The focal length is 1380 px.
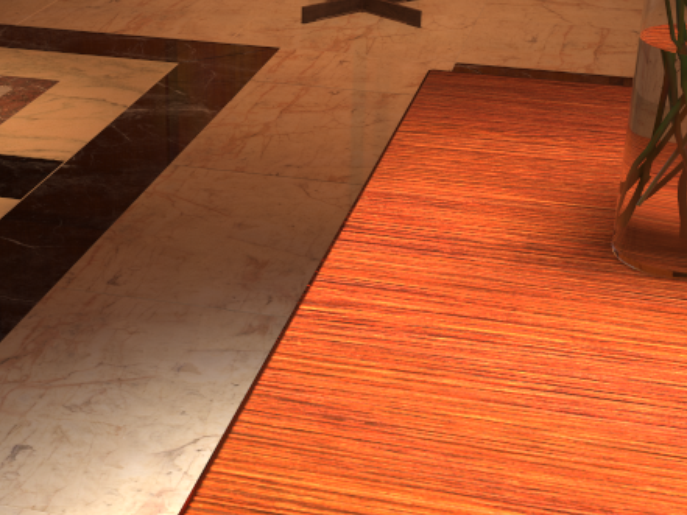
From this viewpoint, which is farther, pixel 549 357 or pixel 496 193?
pixel 496 193

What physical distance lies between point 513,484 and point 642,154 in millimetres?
422

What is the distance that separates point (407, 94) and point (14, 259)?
1.34 meters

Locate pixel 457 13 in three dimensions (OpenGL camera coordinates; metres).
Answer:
(0.35, 0.76, -4.35)

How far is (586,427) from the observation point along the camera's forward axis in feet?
3.50

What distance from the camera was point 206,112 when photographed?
3.40 metres

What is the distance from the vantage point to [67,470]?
1.93 meters

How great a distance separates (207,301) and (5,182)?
726 millimetres

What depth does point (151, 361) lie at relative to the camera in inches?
88.0

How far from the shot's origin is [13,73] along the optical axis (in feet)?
12.0

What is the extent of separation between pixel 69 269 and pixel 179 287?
22 cm

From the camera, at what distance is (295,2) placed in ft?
14.5

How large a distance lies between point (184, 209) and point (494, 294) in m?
1.63

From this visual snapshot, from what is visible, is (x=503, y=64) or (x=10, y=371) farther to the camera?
(x=503, y=64)

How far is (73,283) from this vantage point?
2.49m

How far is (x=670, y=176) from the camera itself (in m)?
1.28

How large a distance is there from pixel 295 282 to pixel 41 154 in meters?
0.87

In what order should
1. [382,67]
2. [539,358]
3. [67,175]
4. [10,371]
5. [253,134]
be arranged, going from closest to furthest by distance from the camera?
[539,358]
[10,371]
[67,175]
[253,134]
[382,67]

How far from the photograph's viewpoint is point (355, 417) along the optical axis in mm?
1066

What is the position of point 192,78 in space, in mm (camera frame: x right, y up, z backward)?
(-400, 473, -3651)

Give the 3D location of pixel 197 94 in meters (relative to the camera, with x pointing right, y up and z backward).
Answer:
(-0.38, 0.42, -3.53)

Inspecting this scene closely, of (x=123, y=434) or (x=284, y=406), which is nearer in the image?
(x=284, y=406)

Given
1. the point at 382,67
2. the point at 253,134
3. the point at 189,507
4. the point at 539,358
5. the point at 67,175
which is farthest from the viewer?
the point at 382,67
